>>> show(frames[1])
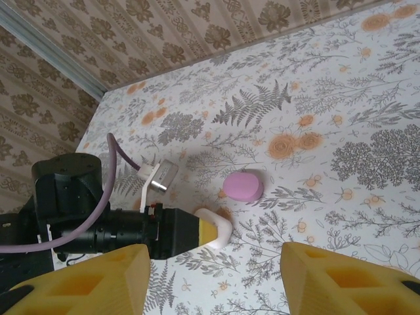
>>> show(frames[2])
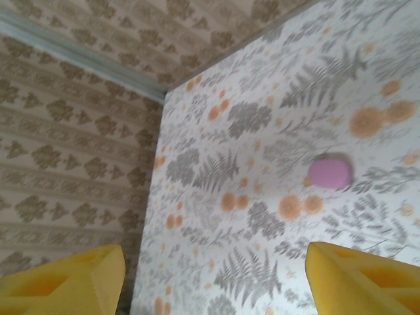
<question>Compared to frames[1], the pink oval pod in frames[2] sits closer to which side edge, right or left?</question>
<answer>right</answer>
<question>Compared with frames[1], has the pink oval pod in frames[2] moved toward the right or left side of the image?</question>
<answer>right</answer>
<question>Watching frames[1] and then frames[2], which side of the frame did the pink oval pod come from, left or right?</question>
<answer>left</answer>
